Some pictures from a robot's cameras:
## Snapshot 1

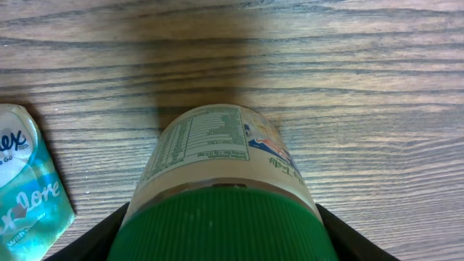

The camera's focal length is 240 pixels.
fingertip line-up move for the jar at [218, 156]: Left 3 mm, up 34 mm.
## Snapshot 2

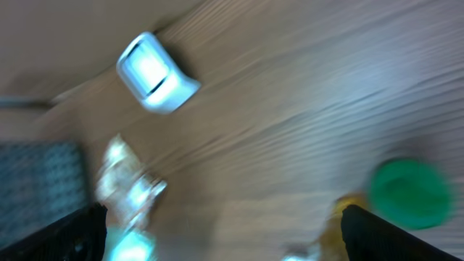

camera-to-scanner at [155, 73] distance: 414 mm.
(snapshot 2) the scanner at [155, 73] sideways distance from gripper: Left 134 mm.
